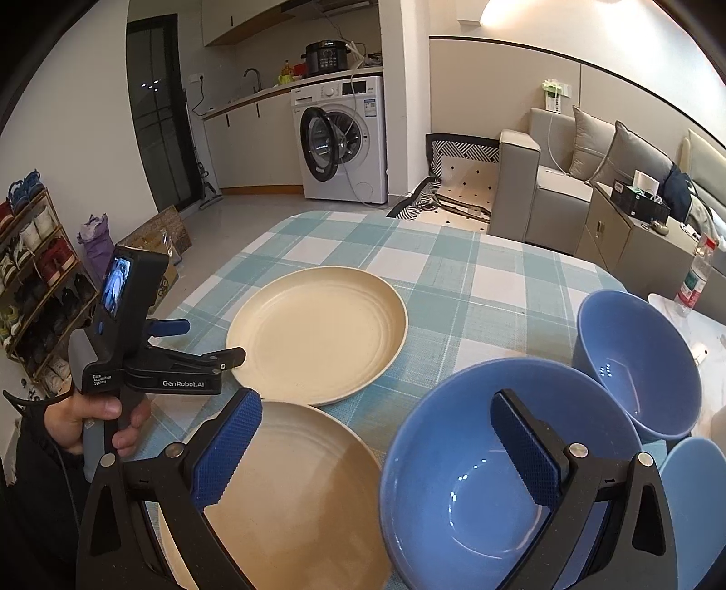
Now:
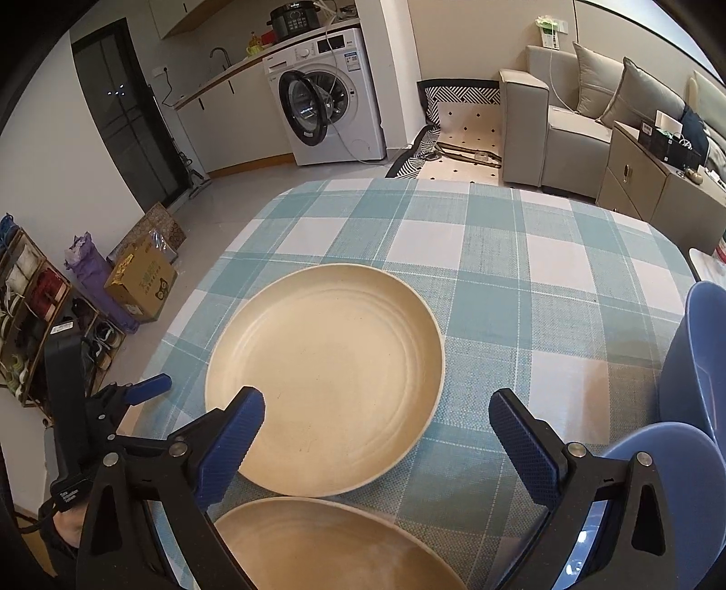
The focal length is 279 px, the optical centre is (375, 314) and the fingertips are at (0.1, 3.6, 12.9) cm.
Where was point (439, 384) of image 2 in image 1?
[398, 349]
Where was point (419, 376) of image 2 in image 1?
[389, 343]
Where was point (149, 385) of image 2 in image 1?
[172, 325]
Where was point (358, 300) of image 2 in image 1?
[350, 293]
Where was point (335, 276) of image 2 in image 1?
[335, 275]
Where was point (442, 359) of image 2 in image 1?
[403, 335]
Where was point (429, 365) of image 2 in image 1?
[396, 337]
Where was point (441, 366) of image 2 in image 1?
[402, 339]
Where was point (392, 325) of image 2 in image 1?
[374, 310]
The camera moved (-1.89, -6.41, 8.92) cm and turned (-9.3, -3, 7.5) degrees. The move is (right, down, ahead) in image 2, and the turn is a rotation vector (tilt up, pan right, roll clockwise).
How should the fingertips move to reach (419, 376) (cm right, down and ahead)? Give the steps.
Match in image 1: (389, 343)
Lens distortion: small
With the camera's turn undone = (389, 343) rotated by (9.3, 3, -7.5) degrees = (404, 295)
Disparity in y = 295 - 376 = -81 px
Pixels from centre = 295 - 314 = -19 px
Depth = (focal length × move down - pixels from centre × move ahead) / disparity = (279 × (-6.41) - (-19) × 8.92) / (-81) = (-1788.39 - (-169.48)) / (-81) = -1618.91 / (-81) = 20.0 cm
Right of the camera ≈ 3.2 cm
Down from the camera ≈ 4.6 cm
From the fingertips = (right, down, depth) - fingertips = (3.2, 4.6, 20.0) - (0.1, 3.6, 12.9) = (3.1, 1.0, 7.1) cm
Between the fingers? no
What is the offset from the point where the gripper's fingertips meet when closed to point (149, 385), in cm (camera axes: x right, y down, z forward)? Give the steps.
Match in image 1: (172, 325)
Lens distortion: too large to triangulate
Estimated depth ≈ 20.1 cm
Right of the camera ≈ -22.4 cm
Down from the camera ≈ 7.1 cm
From the fingertips = (right, down, depth) - fingertips = (-22.4, 7.1, 20.1) - (0.1, 3.6, 12.9) = (-22.5, 3.5, 7.2) cm
Between the fingers? no
